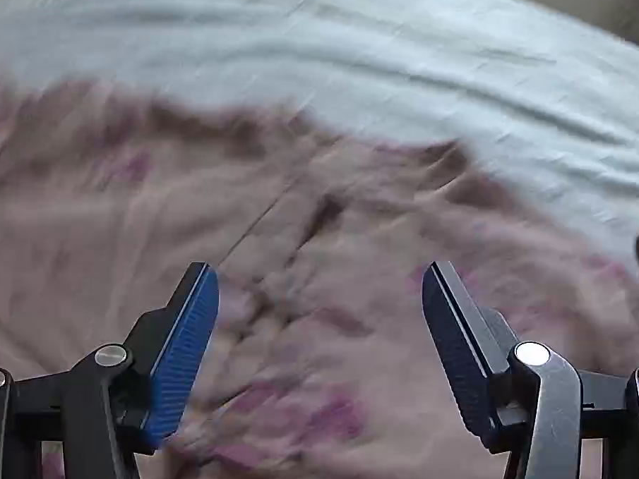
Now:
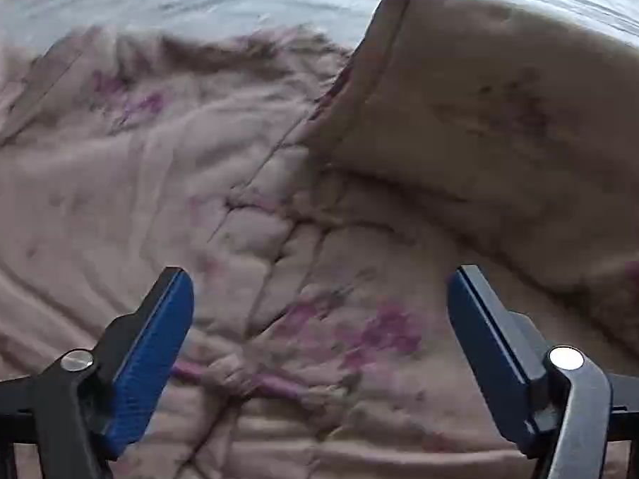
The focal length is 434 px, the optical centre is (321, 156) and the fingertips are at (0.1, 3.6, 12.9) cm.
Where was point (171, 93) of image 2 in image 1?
[156, 157]
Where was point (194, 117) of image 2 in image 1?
[176, 187]
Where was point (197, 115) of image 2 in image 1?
[179, 185]
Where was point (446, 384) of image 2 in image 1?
[386, 467]
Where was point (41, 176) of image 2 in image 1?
[27, 225]
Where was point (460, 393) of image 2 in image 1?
[397, 476]
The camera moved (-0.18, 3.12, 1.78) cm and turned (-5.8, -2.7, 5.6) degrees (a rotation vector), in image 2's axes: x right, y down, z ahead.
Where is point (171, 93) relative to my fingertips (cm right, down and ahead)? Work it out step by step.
Match in image 1: (156, 157)
Lens distortion: too large to triangulate
Depth ≈ 34.1 cm
Right of the camera ≈ -12.5 cm
Down from the camera ≈ -5.2 cm
From the fingertips = (right, down, depth) - fingertips = (-12.5, -5.2, 34.1) - (0.1, 3.6, 12.9) = (-12.6, -8.8, 21.2) cm
Would closing now pinch that exact spot? no
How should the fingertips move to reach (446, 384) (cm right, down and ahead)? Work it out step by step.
Match in image 1: (386, 467)
Lens distortion: too large to triangulate
Depth ≈ 16.8 cm
Right of the camera ≈ 5.6 cm
Down from the camera ≈ 10.2 cm
From the fingertips = (right, down, depth) - fingertips = (5.6, 10.2, 16.8) - (0.1, 3.6, 12.9) = (5.5, 6.6, 3.9) cm
Would closing now pinch that exact spot? no
